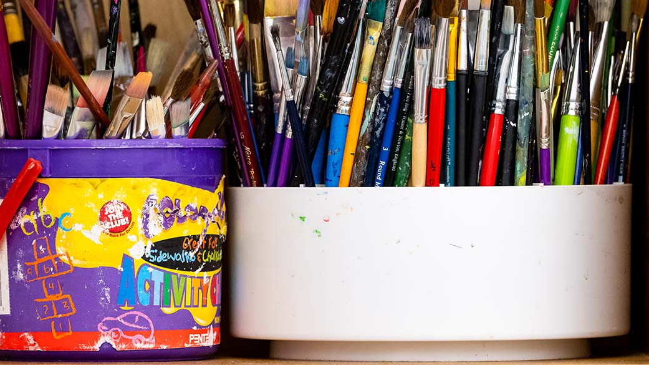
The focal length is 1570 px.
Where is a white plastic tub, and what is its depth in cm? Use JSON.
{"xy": [431, 271], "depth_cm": 110.2}
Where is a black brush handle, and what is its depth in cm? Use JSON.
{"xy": [338, 40], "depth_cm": 114.2}
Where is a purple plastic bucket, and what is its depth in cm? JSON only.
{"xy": [107, 250], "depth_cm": 110.7}
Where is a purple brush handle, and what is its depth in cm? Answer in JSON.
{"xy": [212, 38], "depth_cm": 116.2}
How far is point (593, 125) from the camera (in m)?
1.178
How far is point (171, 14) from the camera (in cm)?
134.4
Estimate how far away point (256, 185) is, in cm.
116.3
